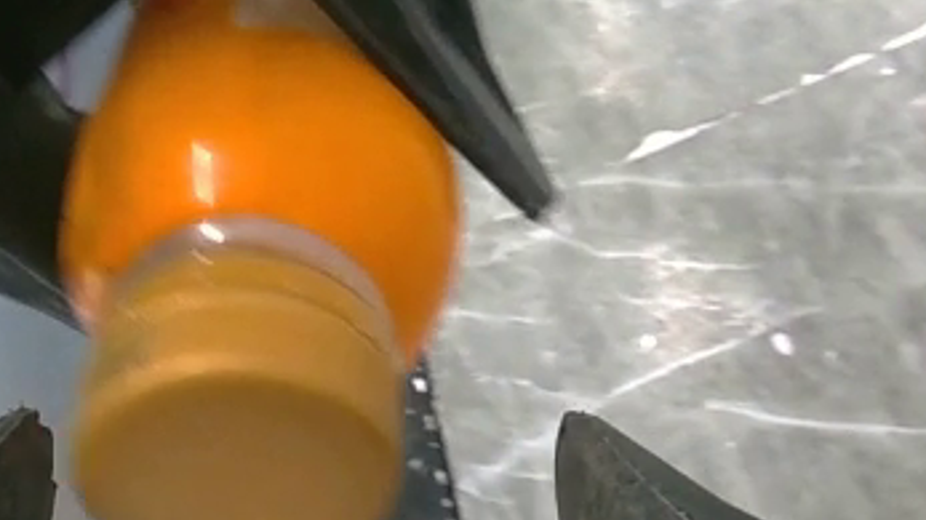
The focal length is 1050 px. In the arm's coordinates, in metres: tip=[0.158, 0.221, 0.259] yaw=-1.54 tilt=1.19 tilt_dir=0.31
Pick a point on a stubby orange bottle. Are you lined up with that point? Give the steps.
Stubby orange bottle: pixel (257, 230)
Going straight down, the gripper lands at: (302, 434)
Offset right in the image ≈ 0.009 m (measured in the arm's xy plane; from this camera angle, the point appears left of the landing spot)
Offset up in the image ≈ 0.024 m
Image right, in the arm's axes = (cos(yaw), sin(yaw)) = (cos(-1.54), sin(-1.54)) = (0.031, -1.000)
Image up, in the arm's axes = (-sin(yaw), cos(yaw)) = (1.000, 0.031)
Move = offset right × image right + offset up × image up = 0.009 × (0.031, -1.000) + 0.024 × (1.000, 0.031) = (0.024, -0.008) m
New position = tip + move = (0.158, 0.221) + (0.024, -0.008) = (0.182, 0.213) m
Length of the move = √(0.024² + (-0.008)²) = 0.025 m
Lined up (within 0.02 m)? 0.025 ≥ 0.02, so no
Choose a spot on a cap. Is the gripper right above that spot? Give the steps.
Cap: pixel (241, 414)
Going straight down, the gripper lands at: (302, 434)
Offset right in the image ≈ 0.016 m (measured in the arm's xy plane; from this camera angle, the point appears left of the landing spot)
Offset up in the image ≈ -0.001 m
Image right, in the arm's axes = (cos(yaw), sin(yaw)) = (cos(-1.54), sin(-1.54)) = (0.031, -1.000)
Image up, in the arm's axes = (-sin(yaw), cos(yaw)) = (1.000, 0.031)
Move = offset right × image right + offset up × image up = 0.016 × (0.031, -1.000) + (-0.001) × (1.000, 0.031) = (-0.001, -0.016) m
New position = tip + move = (0.158, 0.221) + (-0.001, -0.016) = (0.157, 0.205) m
Length of the move = √((-0.001)² + (-0.016)²) = 0.016 m
Lined up (within 0.02 m)? 0.016 < 0.02, so yes
